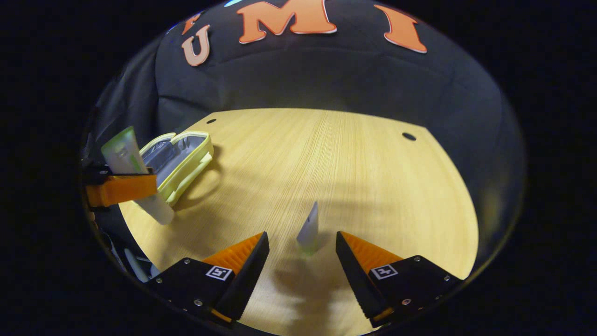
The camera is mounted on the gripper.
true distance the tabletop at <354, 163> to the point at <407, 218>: 17.9 centimetres
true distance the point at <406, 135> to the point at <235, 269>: 57.7 centimetres
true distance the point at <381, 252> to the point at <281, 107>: 68.2 centimetres
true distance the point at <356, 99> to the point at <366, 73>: 13.7 centimetres
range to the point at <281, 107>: 62.1 centimetres
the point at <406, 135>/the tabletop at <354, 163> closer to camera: the tabletop at <354, 163>
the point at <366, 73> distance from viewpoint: 37.4 centimetres
